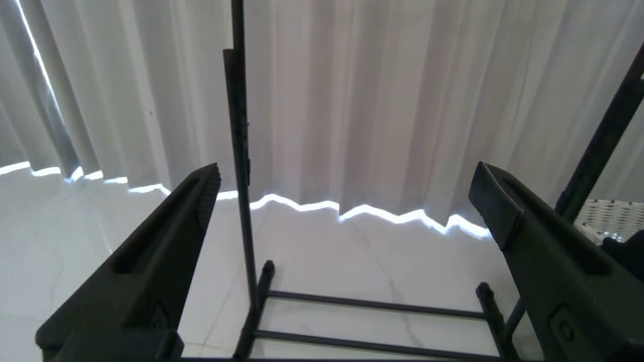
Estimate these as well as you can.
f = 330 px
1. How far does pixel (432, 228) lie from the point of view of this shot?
1.38 m
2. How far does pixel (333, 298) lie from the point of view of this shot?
1.04 m
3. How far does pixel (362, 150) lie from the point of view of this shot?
1.32 m
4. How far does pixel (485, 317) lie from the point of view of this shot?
1.00 m
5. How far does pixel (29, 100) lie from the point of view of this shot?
1.38 m
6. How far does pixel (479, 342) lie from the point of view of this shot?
0.94 m
